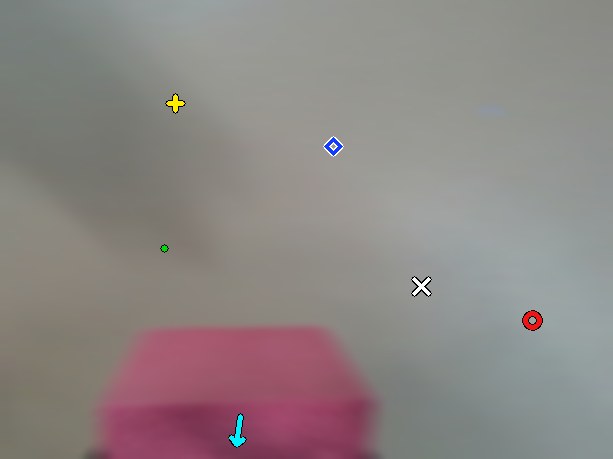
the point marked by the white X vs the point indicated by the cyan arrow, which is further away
point marked by the white X
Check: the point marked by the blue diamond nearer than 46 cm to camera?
Yep.
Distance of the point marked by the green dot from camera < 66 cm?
Yep.
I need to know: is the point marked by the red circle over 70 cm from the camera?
Nope.
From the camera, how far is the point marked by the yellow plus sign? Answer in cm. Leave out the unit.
29.7
